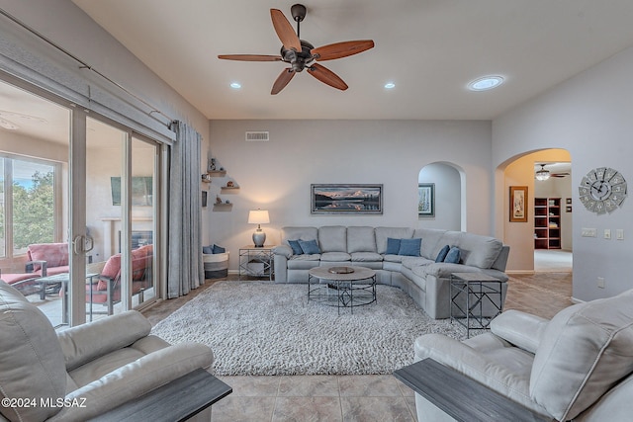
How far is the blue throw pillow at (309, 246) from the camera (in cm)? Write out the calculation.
Endpoints: (298, 240), (320, 253)
Physical size ≈ 45.6 cm
Size in the image = sqrt((320 - 298)^2 + (253 - 240)^2) = 26 px
Focal length ≈ 280 px
Depth = focal length * physical size / size in the image = 280 * 45.6 / 26 = 491.1 cm
